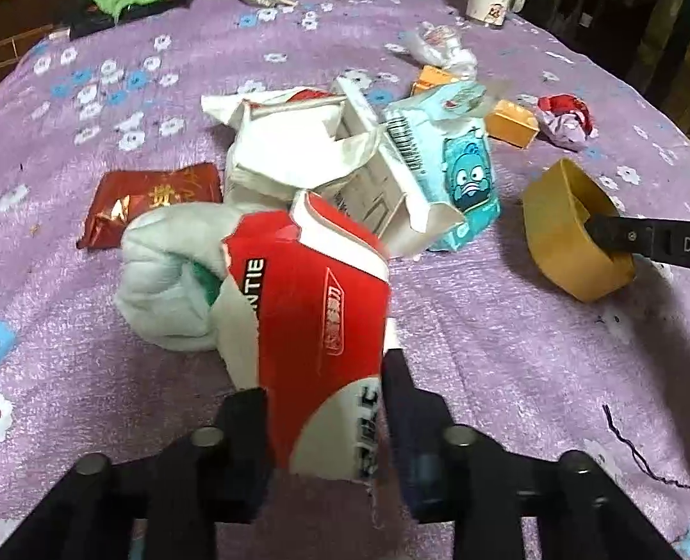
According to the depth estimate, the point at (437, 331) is 16.6 centimetres from the camera.
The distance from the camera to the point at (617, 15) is 190.0 centimetres.
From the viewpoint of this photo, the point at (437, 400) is 9.5 centimetres away.
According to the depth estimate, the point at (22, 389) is 11.8 centimetres from the camera.
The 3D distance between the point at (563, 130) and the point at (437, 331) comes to 23.6 centimetres.
